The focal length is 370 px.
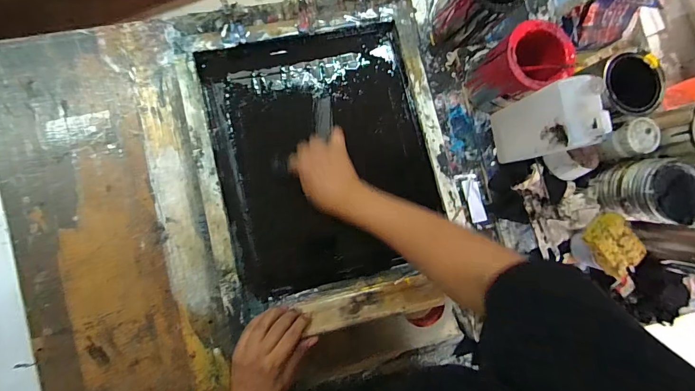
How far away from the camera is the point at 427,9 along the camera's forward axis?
0.70 meters

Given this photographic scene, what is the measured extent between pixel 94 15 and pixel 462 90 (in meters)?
1.70

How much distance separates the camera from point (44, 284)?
0.60 meters

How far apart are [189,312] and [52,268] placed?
0.23 m

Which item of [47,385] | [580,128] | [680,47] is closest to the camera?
[580,128]

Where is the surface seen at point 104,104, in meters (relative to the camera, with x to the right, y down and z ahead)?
(-0.413, -0.156, 0.621)

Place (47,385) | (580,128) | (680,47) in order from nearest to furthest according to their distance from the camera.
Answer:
(580,128)
(47,385)
(680,47)

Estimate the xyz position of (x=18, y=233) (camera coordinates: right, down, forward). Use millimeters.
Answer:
(-530, 61, 597)

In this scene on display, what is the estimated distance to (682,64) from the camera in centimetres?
197.0

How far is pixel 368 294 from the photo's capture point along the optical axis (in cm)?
58.1

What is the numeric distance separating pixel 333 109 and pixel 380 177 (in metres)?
0.15

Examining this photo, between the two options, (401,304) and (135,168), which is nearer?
(401,304)

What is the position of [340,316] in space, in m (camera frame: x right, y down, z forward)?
(-0.011, 0.181, 0.560)

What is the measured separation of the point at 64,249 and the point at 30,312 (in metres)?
0.11

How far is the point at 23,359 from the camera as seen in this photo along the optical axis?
0.59 m

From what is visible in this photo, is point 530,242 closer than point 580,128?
No

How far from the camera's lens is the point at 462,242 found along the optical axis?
1.442 feet

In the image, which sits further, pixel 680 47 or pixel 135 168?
pixel 680 47

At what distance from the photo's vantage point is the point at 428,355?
67.9 cm

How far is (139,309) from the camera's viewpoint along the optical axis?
61.7 cm

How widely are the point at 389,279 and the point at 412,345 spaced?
0.18 meters

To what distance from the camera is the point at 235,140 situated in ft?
2.07

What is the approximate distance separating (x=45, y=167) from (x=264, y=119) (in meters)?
0.36
